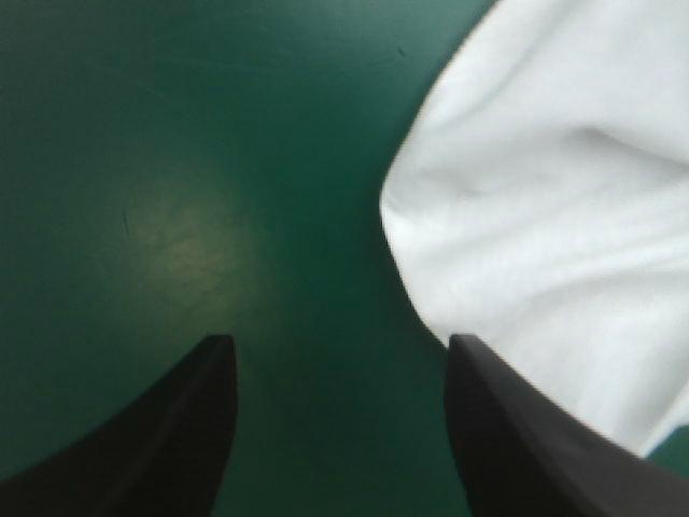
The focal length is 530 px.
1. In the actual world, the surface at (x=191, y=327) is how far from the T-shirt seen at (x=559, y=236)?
119 millimetres
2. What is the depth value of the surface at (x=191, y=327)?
176 millimetres
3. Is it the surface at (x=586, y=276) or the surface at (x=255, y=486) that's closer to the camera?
the surface at (x=586, y=276)
